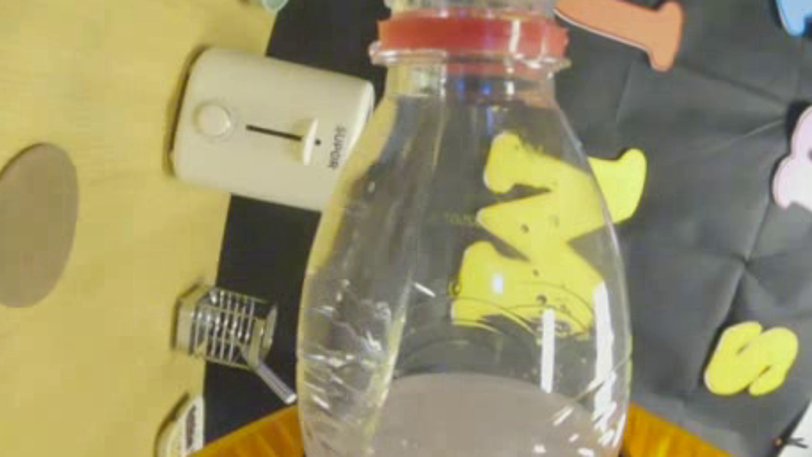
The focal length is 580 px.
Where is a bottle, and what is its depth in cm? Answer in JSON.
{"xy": [466, 278], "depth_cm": 8.2}
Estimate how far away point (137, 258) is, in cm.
39.6
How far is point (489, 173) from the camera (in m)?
0.085
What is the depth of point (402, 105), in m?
0.090
